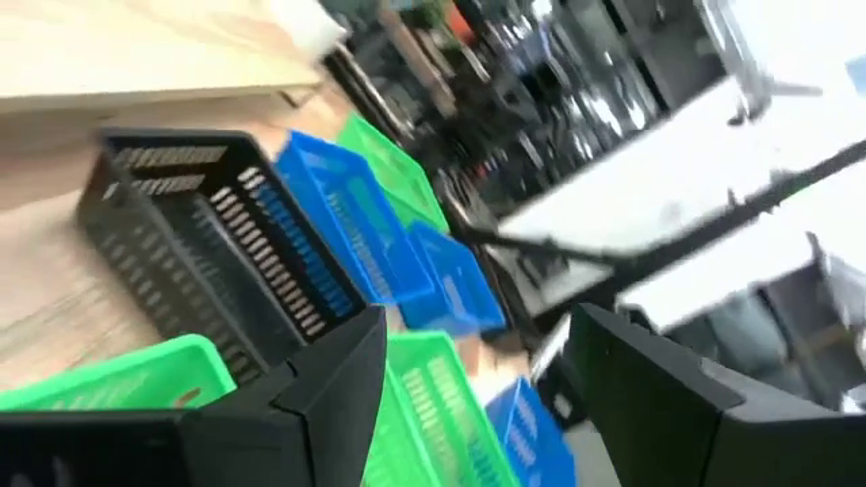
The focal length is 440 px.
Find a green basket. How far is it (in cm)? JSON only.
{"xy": [169, 376], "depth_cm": 18.4}
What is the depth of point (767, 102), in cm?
437.0
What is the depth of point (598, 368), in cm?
9.1
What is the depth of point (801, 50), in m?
3.71
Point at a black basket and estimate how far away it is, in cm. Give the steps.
Pixel: (230, 271)
Edges: (130, 291), (283, 186)
Size in the image = sqrt((283 - 130)^2 + (291 - 186)^2) = 186 px
Physical size: about 11.0 cm
Depth = focal length * physical size / size in the image = 440 * 11.0 / 186 = 26.0 cm
